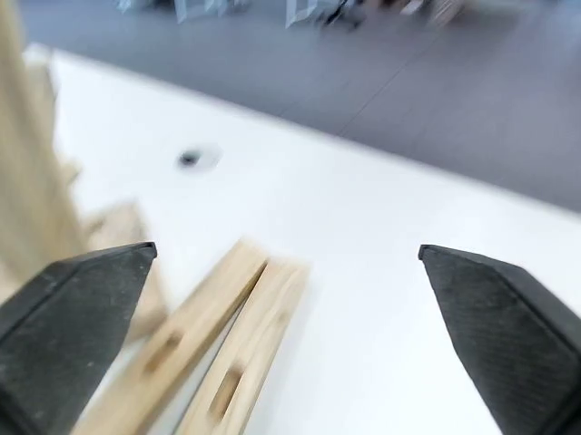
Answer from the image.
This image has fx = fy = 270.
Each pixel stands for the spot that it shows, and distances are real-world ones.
The distance separating pixel 487,400 and pixel 89,331 is roughly 100 millimetres.
Pixel 192,321 is at a depth of 214 millimetres.
For pixel 487,400 versus pixel 199,381, closer to the camera is pixel 487,400.
